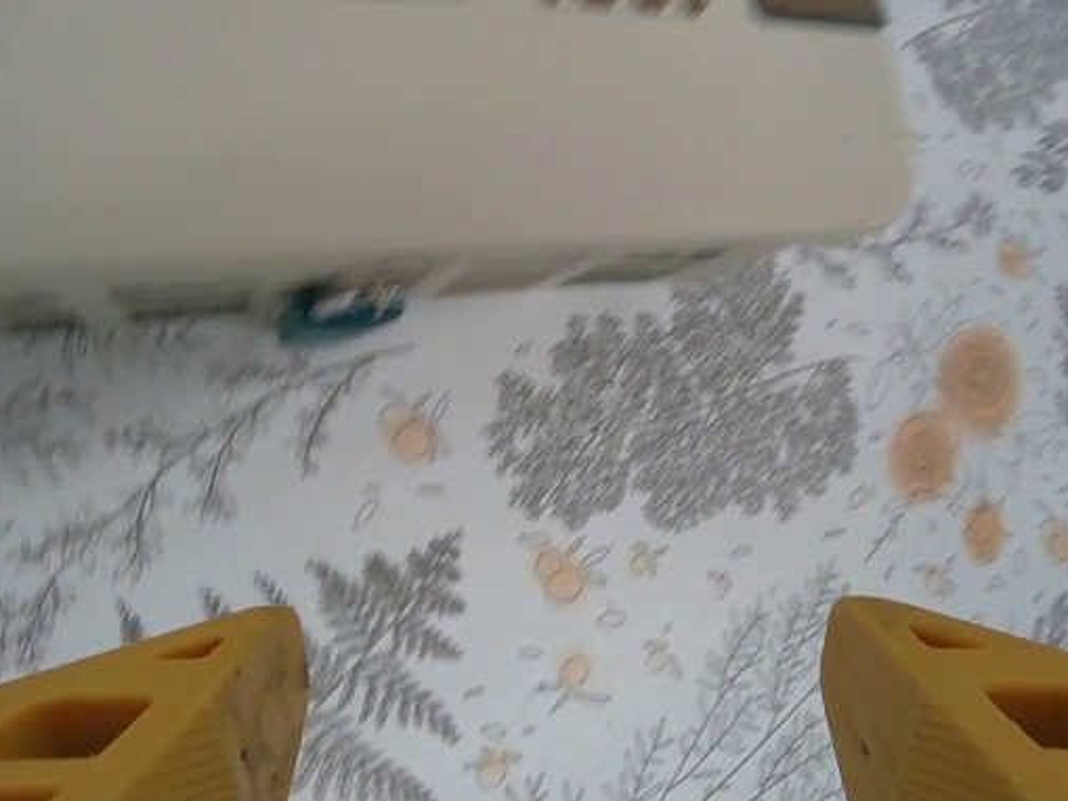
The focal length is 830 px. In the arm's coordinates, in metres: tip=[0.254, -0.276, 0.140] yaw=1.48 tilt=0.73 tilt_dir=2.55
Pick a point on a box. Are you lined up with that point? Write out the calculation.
Box: pixel (391, 126)
Going straight down, the gripper lands at: (363, 559)
Offset right in the image ~ -0.012 m (as if seen from straight overhead; perspective puts the point's pixel right of the landing spot)
Offset up in the image ~ 0.080 m
Image right, in the arm's axes = (cos(yaw), sin(yaw)) = (cos(1.48), sin(1.48)) = (0.091, 0.996)
Image up, in the arm's axes = (-sin(yaw), cos(yaw)) = (-0.996, 0.091)
Move = offset right * image right + offset up * image up = -0.012 * (0.091, 0.996) + 0.080 * (-0.996, 0.091) = (-0.081, -0.005) m
Goal = tip + move = (0.254, -0.276) + (-0.081, -0.005) = (0.173, -0.281) m
Length of the move = sqrt((-0.081)**2 + (-0.005)**2) = 0.081 m
Lined up (within 0.02 m)? 0.081 >= 0.02, so no
